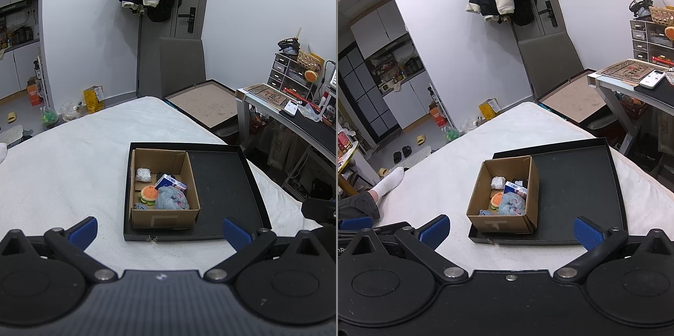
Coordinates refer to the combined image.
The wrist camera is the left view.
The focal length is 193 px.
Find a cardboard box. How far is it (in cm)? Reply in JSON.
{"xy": [163, 220], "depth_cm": 42.8}
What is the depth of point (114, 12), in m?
1.22
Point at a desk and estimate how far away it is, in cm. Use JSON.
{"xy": [318, 129], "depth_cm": 51.0}
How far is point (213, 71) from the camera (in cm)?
113.7
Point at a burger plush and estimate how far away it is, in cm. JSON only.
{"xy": [149, 193], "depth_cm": 50.8}
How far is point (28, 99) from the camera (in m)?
1.92
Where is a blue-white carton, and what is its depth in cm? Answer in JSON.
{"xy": [171, 183], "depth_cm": 49.7}
